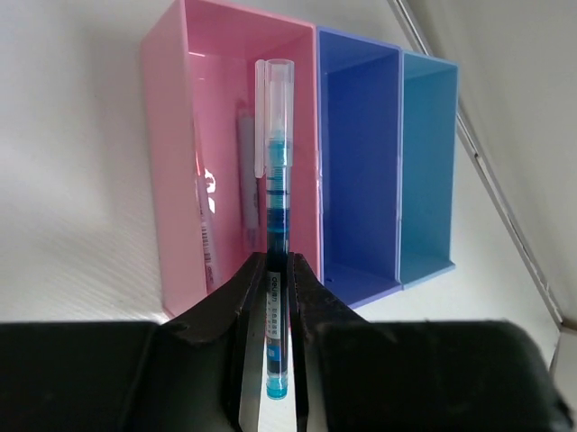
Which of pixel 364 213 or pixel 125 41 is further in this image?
pixel 364 213

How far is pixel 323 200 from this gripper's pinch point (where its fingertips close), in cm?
15.4

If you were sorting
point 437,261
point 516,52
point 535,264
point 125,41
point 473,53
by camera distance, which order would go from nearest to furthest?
point 125,41 < point 437,261 < point 516,52 < point 473,53 < point 535,264

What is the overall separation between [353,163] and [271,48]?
105 mm

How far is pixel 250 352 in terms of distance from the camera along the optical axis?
97 millimetres

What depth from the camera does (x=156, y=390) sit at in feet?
0.134

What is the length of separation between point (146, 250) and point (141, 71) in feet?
0.347

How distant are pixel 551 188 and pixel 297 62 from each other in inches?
18.29

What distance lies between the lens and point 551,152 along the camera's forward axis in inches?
17.12

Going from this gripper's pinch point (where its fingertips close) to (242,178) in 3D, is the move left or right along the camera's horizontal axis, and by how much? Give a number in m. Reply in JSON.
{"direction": "left", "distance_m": 0.028}

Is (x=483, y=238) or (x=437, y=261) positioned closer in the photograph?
(x=437, y=261)

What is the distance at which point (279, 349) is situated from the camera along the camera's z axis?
0.128 m

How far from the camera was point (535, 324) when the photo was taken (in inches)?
26.34

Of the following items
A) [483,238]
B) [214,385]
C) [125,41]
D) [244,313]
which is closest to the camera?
[214,385]

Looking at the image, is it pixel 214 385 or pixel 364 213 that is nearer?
pixel 214 385

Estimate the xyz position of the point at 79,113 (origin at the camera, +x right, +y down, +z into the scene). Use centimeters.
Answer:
(-11.3, -5.7, 18.7)

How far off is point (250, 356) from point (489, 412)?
7.7 centimetres

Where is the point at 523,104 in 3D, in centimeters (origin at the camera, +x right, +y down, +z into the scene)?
(26.8, -13.4, 40.2)

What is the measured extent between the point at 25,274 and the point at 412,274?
253mm

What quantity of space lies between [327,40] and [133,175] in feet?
0.454

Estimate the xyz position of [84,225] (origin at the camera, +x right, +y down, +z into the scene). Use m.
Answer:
(-0.115, 0.002, 0.194)

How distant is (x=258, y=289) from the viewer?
0.114 meters

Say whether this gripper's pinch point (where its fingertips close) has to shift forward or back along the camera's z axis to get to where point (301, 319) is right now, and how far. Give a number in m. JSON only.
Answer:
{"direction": "back", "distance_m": 0.071}

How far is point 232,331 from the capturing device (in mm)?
71

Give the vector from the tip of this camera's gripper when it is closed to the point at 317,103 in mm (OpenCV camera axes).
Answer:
(21, -81, 44)

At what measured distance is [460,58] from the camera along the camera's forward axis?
40.0 cm

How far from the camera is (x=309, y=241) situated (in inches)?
8.31
